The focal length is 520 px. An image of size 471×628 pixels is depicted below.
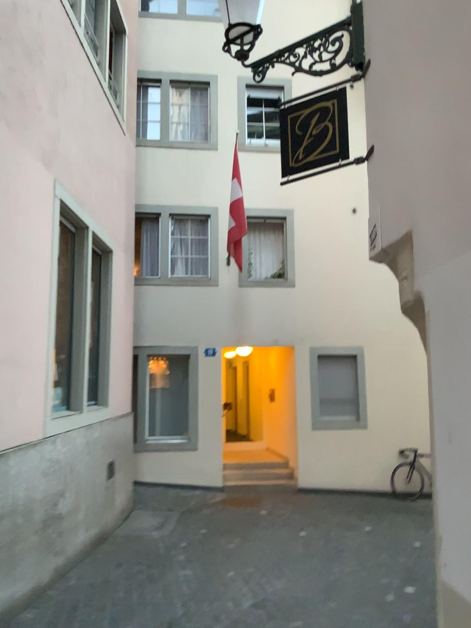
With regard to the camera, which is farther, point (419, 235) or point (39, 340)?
point (39, 340)

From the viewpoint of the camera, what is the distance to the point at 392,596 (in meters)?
4.26

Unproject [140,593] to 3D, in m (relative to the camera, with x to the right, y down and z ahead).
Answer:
(-0.75, 2.27, 4.14)

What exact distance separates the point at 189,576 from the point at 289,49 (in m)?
4.33

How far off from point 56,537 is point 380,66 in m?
4.38

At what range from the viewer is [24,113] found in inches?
162

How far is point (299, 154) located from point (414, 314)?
152 cm

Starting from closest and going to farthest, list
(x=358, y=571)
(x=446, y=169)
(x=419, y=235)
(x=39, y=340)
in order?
(x=446, y=169)
(x=419, y=235)
(x=39, y=340)
(x=358, y=571)

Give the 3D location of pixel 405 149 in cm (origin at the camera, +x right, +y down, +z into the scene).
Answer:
(82, -76, 252)

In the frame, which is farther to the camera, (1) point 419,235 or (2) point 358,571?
(2) point 358,571

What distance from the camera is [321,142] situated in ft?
11.2

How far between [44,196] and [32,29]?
4.40 ft

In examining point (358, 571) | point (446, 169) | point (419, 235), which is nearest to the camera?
point (446, 169)

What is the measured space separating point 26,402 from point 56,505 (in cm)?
112

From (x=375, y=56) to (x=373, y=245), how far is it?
3.56 ft

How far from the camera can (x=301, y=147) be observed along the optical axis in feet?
11.5

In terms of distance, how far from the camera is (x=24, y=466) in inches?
159

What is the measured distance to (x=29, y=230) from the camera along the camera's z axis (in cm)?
415

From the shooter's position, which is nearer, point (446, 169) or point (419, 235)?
point (446, 169)

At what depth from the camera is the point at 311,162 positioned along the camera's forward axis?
3.45 metres

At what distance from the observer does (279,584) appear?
4434 mm

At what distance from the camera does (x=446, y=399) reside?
6.88 ft

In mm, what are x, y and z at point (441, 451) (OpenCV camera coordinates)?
(839, 584, 2115)
